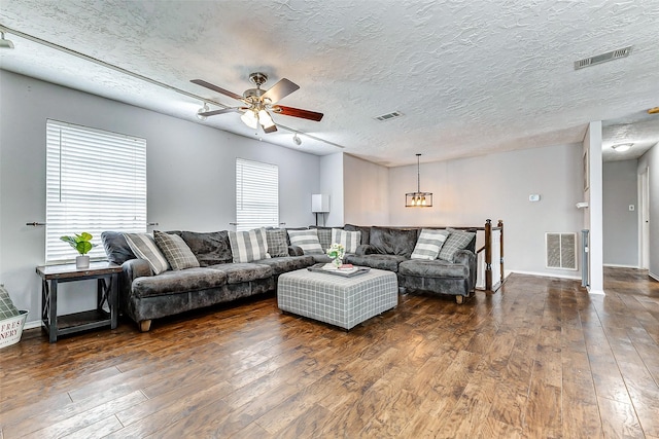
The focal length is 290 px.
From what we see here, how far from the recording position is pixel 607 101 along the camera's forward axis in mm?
3543

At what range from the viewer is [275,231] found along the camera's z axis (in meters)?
5.06

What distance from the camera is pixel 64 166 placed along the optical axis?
128 inches

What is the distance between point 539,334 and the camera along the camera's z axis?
275 centimetres

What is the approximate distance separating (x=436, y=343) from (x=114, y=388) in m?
2.44

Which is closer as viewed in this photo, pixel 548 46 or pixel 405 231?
pixel 548 46

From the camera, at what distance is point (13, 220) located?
291 centimetres

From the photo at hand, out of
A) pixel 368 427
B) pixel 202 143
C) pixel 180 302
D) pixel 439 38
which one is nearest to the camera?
pixel 368 427

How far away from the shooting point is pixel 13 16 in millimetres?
2098

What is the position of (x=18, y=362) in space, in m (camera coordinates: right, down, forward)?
(-2.41, 1.11, 2.25)

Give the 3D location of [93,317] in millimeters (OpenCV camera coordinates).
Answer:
(-2489, 1030, 3068)

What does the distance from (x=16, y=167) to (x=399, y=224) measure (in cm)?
704

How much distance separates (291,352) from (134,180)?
3.08m

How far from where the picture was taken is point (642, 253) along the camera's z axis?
20.8 ft

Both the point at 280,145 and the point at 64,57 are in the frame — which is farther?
the point at 280,145

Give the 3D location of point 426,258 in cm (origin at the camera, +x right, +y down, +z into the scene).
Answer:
(148, 59, 442)

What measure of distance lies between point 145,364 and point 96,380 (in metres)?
0.30

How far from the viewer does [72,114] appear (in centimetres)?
329

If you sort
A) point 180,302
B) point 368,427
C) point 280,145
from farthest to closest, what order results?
point 280,145 > point 180,302 > point 368,427

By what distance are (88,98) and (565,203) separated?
773 cm

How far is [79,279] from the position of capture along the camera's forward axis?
9.13ft

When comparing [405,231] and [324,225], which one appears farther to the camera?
[324,225]

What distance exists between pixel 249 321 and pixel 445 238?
3084mm
